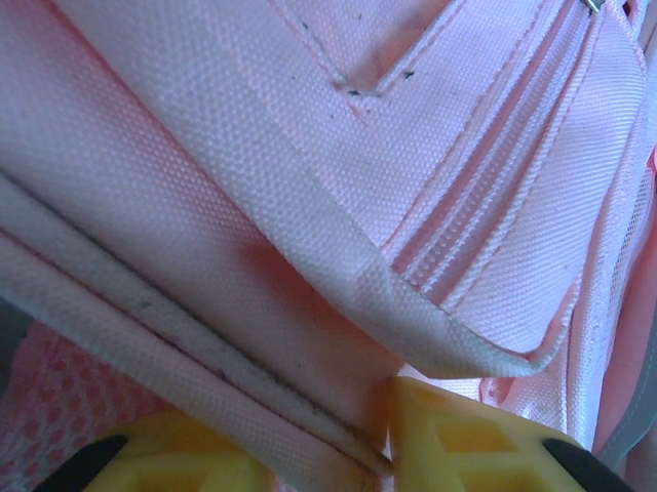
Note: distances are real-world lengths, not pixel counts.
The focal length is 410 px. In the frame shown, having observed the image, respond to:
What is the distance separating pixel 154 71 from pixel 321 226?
3.7cm

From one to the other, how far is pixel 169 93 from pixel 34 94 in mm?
19

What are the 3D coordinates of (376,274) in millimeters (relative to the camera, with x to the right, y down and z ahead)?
(10, 5, 81)

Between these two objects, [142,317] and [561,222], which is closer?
[142,317]

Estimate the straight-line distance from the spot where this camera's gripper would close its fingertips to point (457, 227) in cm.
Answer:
5.0

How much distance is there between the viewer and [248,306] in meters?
0.077

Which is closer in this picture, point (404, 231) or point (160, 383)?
point (160, 383)

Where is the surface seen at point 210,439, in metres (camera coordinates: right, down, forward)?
(-0.018, 0.031, 0.064)

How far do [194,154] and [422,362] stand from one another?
2.45 inches

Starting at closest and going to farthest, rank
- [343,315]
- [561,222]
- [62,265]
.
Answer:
1. [62,265]
2. [343,315]
3. [561,222]

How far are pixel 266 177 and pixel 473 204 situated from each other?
56mm

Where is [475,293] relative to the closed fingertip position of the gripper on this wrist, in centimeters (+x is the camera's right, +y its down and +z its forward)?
(3.3, -2.4, 0.0)

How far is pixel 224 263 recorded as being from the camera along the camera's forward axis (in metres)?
0.075

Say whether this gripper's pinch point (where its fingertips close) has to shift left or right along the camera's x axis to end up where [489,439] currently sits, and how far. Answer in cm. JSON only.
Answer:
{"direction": "right", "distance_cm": 2.6}

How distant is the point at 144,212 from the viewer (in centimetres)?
6.8

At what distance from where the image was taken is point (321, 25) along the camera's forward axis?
3.49 inches

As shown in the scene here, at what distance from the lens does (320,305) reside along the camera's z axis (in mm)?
85

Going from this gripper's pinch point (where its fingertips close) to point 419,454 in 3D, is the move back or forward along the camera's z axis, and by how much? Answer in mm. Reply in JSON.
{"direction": "back", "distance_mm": 31}

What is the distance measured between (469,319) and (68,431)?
8.4 cm

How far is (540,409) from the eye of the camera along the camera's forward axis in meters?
0.120

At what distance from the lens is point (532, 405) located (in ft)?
0.392

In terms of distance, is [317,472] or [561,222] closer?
[317,472]

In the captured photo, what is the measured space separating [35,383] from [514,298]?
0.341 feet

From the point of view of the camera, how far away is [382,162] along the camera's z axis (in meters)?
0.093

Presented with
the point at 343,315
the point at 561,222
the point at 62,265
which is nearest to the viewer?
the point at 62,265

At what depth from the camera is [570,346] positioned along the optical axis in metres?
0.125

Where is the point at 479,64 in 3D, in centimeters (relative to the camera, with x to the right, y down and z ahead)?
(4.3, -5.2, 11.3)
